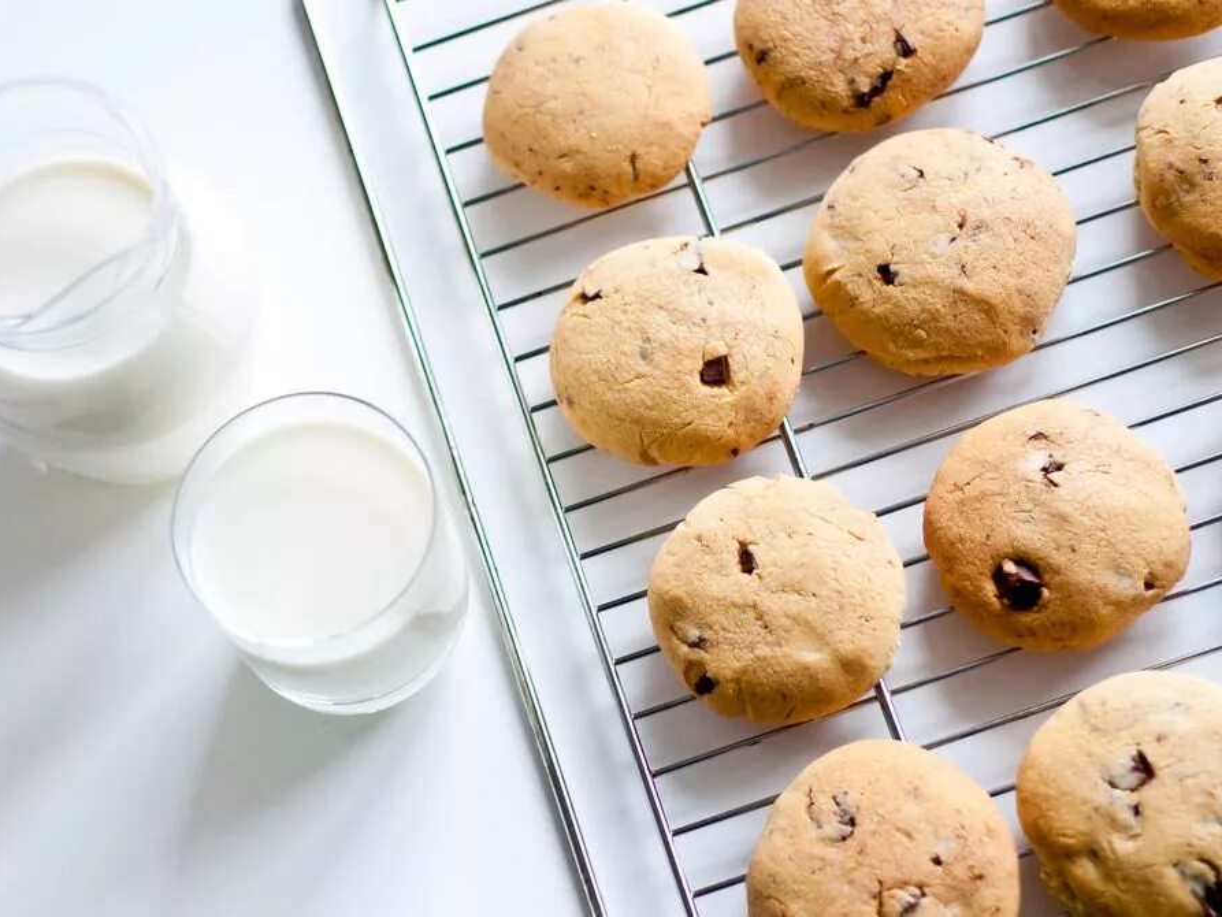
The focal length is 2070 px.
The glass rim at x=143, y=241: more than 40 inches from the lens or not?
[1] Yes
[2] No
Answer:
2
Camera distance of the cookie at x=940, y=252?
[1] 22.7 inches
[2] 7.2 inches
[3] 12.8 inches
[4] 40.2 inches
Answer:
1
How far from the cookie at x=940, y=252 is the glass rim at x=143, y=241?
[1] 2.3 inches
[2] 4.4 inches
[3] 8.7 inches
Answer:
3
Tell me how far into the scene the glass pitcher at x=66, y=277 sits, measured from the camera.
[1] 20.9 inches
[2] 33.4 inches
[3] 53.4 inches
Answer:
1
What's the range from the camera to the drinking glass at x=382, y=634?
[1] 29.6 inches
[2] 20.6 inches
Answer:
2
